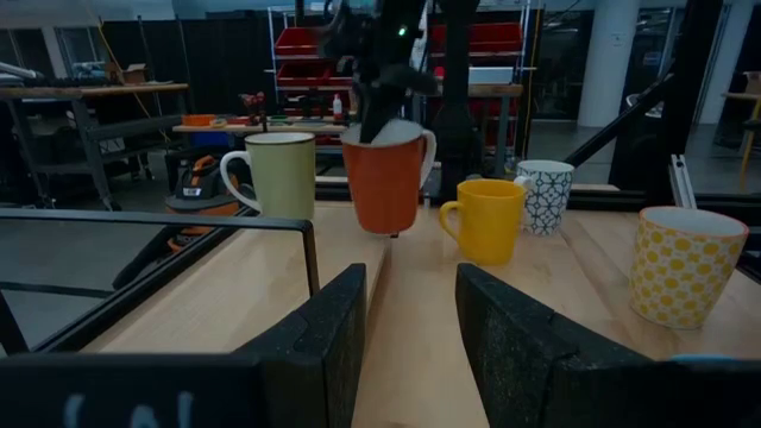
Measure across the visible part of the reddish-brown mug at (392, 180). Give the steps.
Real span ~ 13.0 cm
Opposite edges: (386, 125), (399, 232)
Span in pixels = sqrt((399 - 386)**2 + (232 - 125)**2) = 108 px
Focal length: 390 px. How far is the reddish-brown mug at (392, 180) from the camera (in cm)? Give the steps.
Depth = focal length * real span / span in pixels = 390 * 13.0 / 108 = 46.9 cm
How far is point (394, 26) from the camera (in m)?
0.423
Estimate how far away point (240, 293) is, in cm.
37.5
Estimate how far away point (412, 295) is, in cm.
45.1
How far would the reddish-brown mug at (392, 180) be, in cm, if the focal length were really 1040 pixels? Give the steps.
Depth = focal length * real span / span in pixels = 1040 * 13.0 / 108 = 125.2 cm
